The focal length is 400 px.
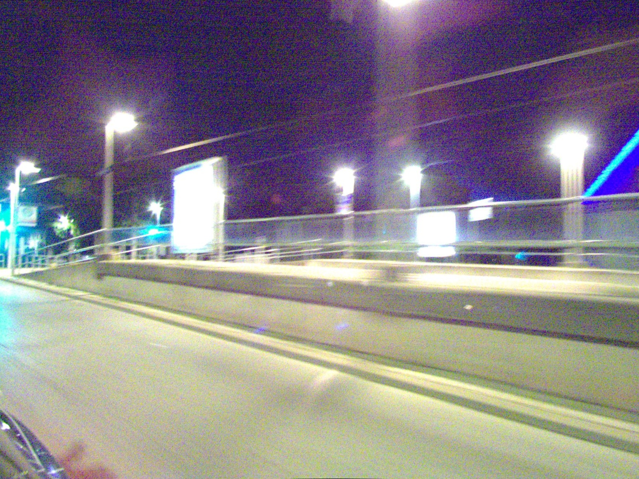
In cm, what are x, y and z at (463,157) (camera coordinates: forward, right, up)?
(1195, 440, 242)

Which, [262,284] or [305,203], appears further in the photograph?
[305,203]

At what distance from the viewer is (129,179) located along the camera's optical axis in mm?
49615

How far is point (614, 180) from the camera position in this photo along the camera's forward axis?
29.5 m

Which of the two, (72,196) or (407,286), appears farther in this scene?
(72,196)

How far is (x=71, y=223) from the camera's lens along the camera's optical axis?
64.7 m

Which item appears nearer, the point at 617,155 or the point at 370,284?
the point at 370,284

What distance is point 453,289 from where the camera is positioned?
423cm

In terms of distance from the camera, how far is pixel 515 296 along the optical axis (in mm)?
3804

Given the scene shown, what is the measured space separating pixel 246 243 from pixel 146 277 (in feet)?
12.5

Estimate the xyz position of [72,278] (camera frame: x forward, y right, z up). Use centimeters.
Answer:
(1347, -804, -124)

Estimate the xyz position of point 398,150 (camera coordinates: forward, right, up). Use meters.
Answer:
(5.04, 1.02, 1.10)

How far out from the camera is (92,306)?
978cm

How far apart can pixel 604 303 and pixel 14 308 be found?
11341mm

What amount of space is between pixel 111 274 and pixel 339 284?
27.4 ft

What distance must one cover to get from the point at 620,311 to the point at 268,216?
502cm

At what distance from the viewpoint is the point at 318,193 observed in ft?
180

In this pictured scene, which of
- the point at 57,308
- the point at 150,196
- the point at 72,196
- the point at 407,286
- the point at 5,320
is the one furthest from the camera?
the point at 72,196

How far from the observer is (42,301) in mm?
10678

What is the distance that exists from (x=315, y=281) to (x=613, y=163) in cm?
3333

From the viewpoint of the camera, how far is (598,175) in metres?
32.4

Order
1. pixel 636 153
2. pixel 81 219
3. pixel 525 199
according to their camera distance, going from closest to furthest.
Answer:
pixel 525 199
pixel 636 153
pixel 81 219

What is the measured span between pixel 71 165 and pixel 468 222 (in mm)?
76661
